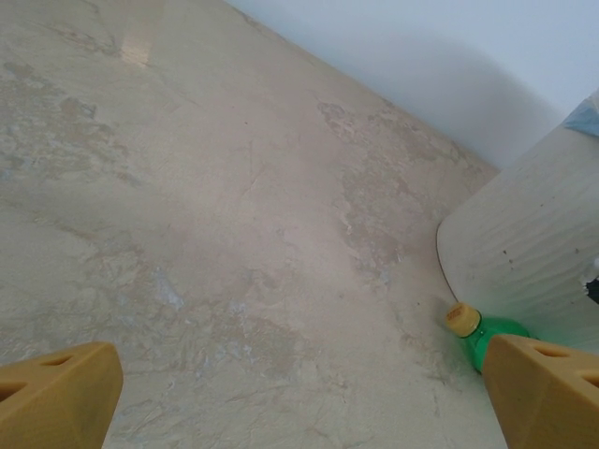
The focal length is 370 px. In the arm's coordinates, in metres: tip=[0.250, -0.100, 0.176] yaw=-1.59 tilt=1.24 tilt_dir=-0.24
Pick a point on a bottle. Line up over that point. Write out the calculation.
Bottle: pixel (474, 329)
Where the gripper would land: below the image
Offset right in the image: about 0.277 m
Offset up in the image: about 0.121 m
Image right, in the arm's axes = (cos(yaw), sin(yaw)) = (cos(-1.59), sin(-1.59)) = (-0.019, -1.000)
Image up, in the arm's axes = (-sin(yaw), cos(yaw)) = (1.000, -0.019)
Move = offset right * image right + offset up * image up = 0.277 * (-0.019, -1.000) + 0.121 * (1.000, -0.019) = (0.116, -0.279) m
Goal = tip + move = (0.250, -0.100) + (0.116, -0.279) = (0.366, -0.379) m
Distance to move = sqrt(0.116^2 + (-0.279)^2) = 0.302 m
Lined up already (within 0.02 m)? 0.302 >= 0.02, so no
